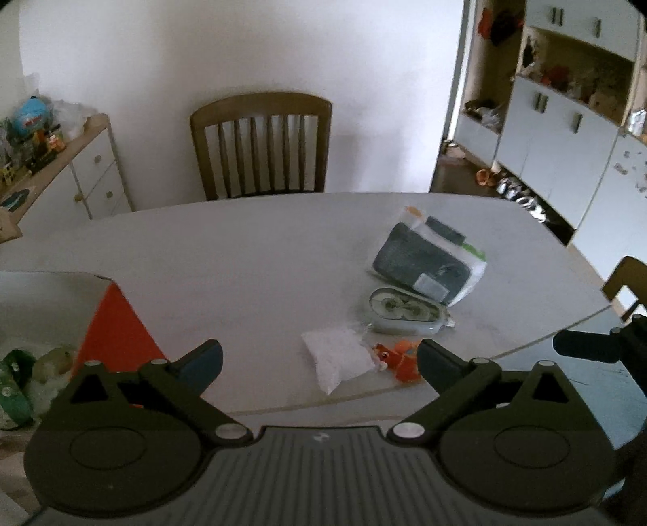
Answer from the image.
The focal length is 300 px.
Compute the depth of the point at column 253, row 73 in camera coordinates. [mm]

807 mm.

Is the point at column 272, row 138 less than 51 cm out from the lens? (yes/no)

No.

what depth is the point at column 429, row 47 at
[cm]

82.4 cm.

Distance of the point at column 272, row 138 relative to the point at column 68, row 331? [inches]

34.5 in.

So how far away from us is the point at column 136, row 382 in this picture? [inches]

3.2 in.

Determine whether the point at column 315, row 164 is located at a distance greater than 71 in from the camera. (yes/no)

No.

